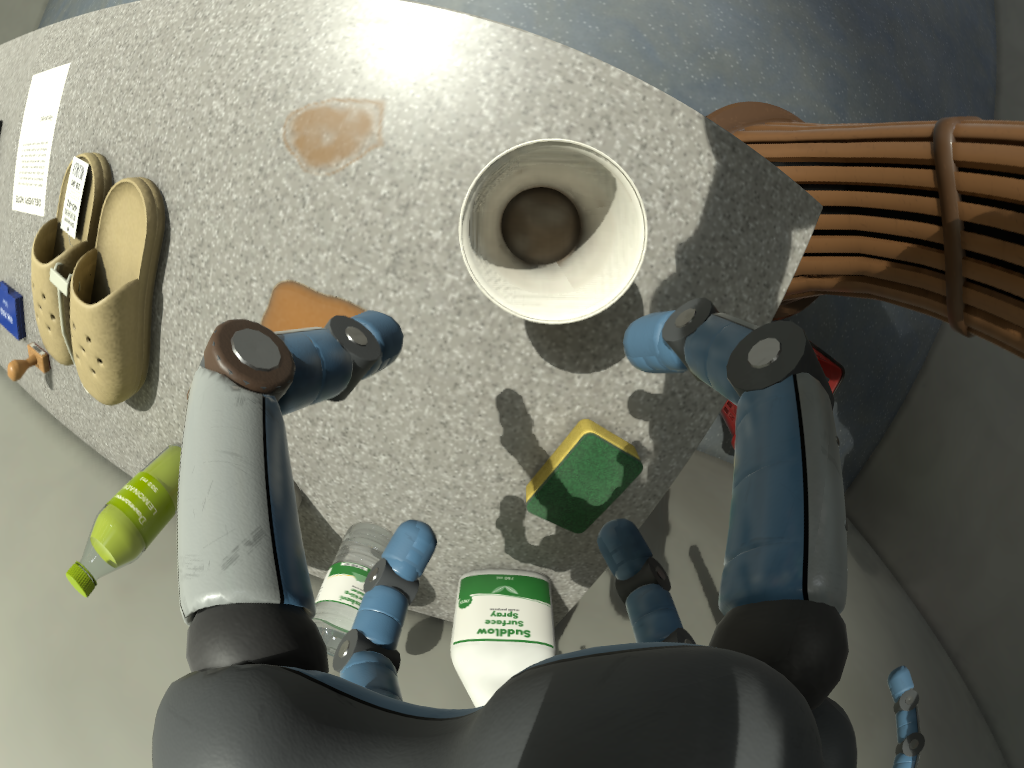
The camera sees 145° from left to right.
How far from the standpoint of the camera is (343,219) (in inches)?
10.92

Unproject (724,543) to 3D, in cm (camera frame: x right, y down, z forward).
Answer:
(55.7, 41.8, 90.7)

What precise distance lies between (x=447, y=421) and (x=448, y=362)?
0.179 ft

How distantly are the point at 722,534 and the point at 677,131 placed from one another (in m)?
1.020

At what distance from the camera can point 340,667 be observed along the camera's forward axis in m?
0.123

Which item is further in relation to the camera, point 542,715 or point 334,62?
point 334,62

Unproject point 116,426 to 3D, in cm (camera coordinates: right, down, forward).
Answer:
(-53.7, 5.8, 36.2)

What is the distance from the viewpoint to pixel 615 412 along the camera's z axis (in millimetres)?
343

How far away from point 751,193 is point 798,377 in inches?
11.14

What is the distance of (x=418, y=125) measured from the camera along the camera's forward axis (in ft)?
0.819

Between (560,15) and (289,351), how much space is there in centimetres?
133.8

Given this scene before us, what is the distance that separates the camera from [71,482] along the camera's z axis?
0.319m

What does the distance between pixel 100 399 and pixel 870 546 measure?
8.180 feet

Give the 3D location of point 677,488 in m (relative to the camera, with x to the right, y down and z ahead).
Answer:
(0.481, 0.304, 1.087)

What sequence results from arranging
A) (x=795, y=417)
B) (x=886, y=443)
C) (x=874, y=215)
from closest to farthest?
1. (x=795, y=417)
2. (x=874, y=215)
3. (x=886, y=443)

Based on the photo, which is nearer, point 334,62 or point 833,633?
point 833,633

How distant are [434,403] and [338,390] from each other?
0.765ft

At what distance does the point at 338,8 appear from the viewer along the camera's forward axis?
20.2cm

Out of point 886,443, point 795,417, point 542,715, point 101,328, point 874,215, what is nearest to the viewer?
point 542,715

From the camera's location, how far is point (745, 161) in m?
0.253

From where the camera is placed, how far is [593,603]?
597mm

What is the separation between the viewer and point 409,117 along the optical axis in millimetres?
247
